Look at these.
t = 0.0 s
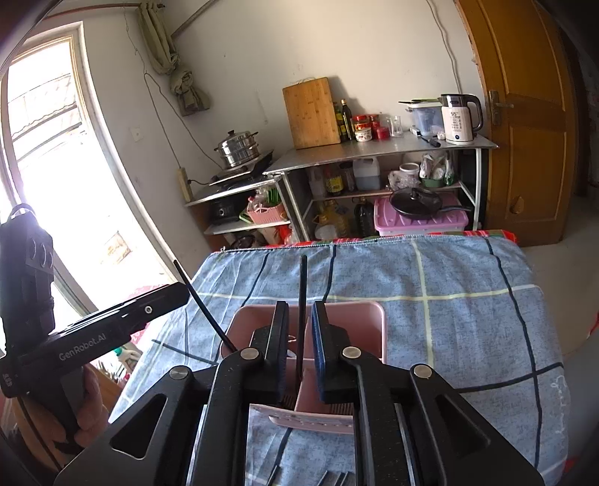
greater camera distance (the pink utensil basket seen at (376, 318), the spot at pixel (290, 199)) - the spot at pixel (290, 199)
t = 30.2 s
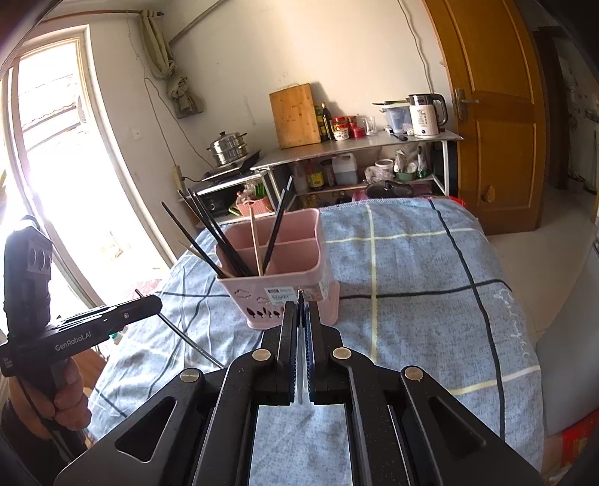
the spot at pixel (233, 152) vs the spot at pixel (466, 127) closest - the spot at pixel (466, 127)
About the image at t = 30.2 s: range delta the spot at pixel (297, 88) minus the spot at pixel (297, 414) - 106.3 centimeters
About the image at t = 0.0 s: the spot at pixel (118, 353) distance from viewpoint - 89.8 centimeters
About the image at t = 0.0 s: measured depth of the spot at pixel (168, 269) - 140.1 centimeters
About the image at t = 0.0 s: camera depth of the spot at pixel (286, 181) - 117.2 centimeters
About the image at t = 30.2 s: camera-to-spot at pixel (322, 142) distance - 143.7 centimeters
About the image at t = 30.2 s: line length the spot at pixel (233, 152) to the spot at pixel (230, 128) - 38.7 centimeters
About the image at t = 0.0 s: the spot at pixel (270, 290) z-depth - 45.2 centimeters
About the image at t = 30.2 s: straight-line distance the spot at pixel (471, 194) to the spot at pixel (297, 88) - 133.9 centimeters
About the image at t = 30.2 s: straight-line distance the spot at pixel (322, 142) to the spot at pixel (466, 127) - 95.1 centimeters
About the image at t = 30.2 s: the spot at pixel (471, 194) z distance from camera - 111.3 centimeters
